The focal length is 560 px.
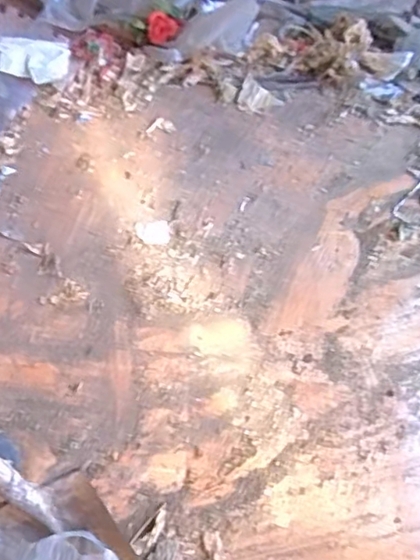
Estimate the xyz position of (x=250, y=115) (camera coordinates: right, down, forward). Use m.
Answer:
(0.101, -0.443, 1.610)

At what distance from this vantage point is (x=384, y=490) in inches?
43.77

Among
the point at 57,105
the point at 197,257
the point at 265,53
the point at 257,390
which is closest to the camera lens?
the point at 257,390

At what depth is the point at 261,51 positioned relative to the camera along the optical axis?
168.3 centimetres

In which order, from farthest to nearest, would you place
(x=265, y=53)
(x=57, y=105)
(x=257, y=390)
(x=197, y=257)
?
1. (x=265, y=53)
2. (x=57, y=105)
3. (x=197, y=257)
4. (x=257, y=390)

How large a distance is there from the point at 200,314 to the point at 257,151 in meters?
0.51

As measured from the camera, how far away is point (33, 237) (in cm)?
130.5

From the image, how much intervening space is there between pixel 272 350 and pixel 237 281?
7.20 inches

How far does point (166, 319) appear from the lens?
4.074ft

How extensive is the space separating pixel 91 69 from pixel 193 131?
1.123 feet

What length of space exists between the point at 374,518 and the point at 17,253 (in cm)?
94.1

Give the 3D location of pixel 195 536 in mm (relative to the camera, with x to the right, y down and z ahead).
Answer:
(-28, 479, 1010)

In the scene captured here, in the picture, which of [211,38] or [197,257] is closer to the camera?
[197,257]

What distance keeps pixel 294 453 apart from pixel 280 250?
490 mm

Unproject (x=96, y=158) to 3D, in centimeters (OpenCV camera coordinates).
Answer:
(-29.7, -30.8, 144.2)

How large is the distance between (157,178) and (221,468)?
74.2 cm

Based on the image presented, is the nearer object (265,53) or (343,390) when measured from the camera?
(343,390)

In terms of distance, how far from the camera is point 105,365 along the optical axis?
116.5 cm

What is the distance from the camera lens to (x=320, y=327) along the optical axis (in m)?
1.28

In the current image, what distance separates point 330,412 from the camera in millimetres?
1179

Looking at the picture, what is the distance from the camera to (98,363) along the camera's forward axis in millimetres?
1166

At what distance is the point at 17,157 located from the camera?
1419 mm

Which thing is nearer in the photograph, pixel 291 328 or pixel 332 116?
pixel 291 328
